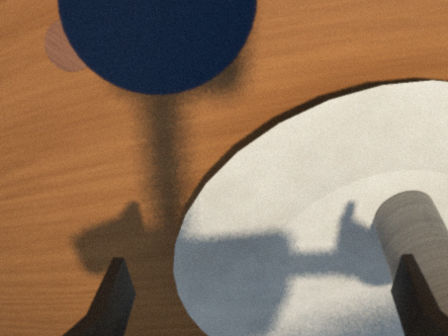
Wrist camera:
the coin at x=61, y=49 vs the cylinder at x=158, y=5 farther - The coin.
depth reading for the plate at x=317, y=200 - 0.199 m.
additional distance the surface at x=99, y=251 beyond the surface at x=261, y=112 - 0.063 m.
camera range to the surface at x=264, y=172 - 0.178 m.
